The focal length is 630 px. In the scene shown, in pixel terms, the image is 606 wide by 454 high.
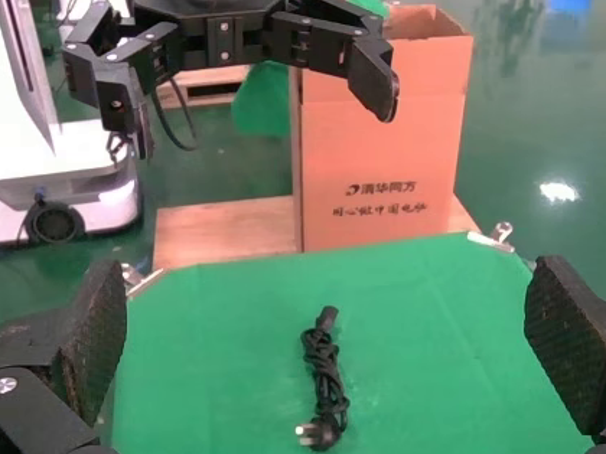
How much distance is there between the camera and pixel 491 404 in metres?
0.730

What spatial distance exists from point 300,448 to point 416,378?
0.576 feet

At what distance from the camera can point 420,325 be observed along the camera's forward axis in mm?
848

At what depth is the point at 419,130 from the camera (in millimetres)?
1468

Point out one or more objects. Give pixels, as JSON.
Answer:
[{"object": "cord", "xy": [323, 376]}, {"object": "tall carton", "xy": [380, 131]}]

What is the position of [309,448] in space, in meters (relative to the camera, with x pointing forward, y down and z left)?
(0.676, 0.242, -0.007)

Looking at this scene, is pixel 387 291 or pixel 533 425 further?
pixel 387 291

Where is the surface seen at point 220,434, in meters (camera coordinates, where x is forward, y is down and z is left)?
(0.690, 0.231, 0.092)

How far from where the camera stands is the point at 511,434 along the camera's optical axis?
692 millimetres

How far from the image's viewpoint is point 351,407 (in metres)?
0.726

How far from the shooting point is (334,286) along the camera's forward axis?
923 mm

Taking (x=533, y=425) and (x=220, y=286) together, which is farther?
(x=220, y=286)

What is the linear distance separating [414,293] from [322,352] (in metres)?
0.192

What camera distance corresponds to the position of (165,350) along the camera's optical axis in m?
0.804

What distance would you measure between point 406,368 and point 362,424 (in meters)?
0.106

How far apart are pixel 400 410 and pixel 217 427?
21.0 centimetres

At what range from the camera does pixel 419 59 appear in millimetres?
1369
